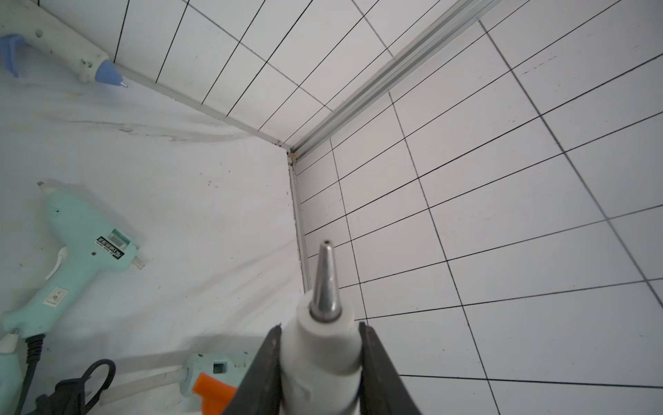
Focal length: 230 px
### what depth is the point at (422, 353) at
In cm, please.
Its depth is about 36.2 cm.

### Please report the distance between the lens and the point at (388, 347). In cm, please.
Looks like 40.1 cm.

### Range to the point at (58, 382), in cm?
About 21.1 cm.

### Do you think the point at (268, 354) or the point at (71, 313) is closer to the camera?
The point at (268, 354) is closest.

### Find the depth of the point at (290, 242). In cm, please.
It's roughly 48.0 cm from the lens.

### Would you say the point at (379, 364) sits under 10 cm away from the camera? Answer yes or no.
Yes

